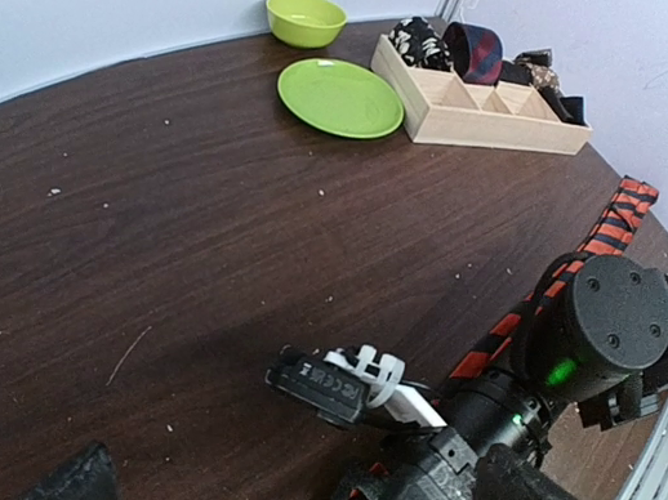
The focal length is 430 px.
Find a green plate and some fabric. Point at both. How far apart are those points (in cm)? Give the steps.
Green plate: pixel (337, 96), depth: about 49.8 cm
Fabric: pixel (611, 233), depth: about 46.8 cm
Offset across the image: about 40.3 cm
Depth offset = 49.8 - 46.8 = 3.0 cm
Total distance = sqrt(offset across the image^2 + depth offset^2) = sqrt(40.3^2 + 3.0^2) = 40.4 cm
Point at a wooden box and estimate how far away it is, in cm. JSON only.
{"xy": [449, 111], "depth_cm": 45.1}
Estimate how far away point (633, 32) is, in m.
0.498
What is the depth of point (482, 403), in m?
0.205
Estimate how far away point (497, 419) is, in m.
0.196
